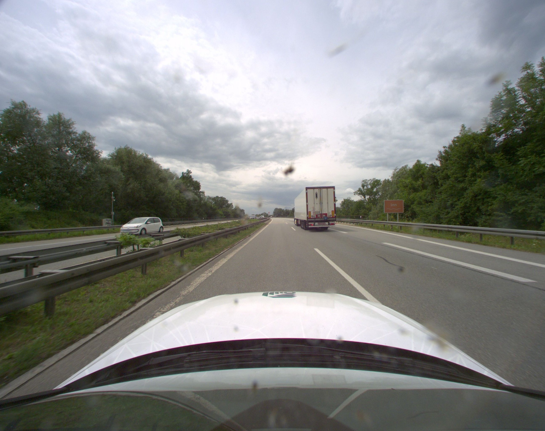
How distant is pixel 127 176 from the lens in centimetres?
3451

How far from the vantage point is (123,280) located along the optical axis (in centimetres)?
459

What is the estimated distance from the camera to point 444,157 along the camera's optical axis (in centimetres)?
1948

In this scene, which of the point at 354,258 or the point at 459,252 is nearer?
the point at 354,258

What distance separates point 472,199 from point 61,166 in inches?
1585

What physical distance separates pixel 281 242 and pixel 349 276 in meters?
7.29

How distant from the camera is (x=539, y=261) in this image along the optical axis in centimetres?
629

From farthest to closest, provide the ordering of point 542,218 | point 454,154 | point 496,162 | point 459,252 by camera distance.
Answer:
1. point 454,154
2. point 496,162
3. point 542,218
4. point 459,252

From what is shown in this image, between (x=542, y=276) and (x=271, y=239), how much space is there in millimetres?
11426

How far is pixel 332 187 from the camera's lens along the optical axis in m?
17.1

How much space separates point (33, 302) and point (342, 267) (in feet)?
19.9

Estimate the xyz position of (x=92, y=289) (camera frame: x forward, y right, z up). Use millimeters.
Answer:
(3982, -3597, -1438)

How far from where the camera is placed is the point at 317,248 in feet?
31.8

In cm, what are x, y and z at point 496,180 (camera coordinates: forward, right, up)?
(1301, 1404, 213)

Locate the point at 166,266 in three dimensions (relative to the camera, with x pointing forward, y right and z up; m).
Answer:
(5.78, -3.11, -1.46)

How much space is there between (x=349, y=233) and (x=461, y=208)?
7325mm

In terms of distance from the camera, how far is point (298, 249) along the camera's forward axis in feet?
31.3

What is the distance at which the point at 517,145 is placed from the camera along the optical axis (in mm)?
12256

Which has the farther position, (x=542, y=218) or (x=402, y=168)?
(x=402, y=168)

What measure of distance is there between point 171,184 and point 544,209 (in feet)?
197

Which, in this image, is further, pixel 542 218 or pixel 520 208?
pixel 520 208

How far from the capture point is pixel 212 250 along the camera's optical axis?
901 centimetres

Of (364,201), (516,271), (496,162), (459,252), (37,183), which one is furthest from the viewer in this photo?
(364,201)
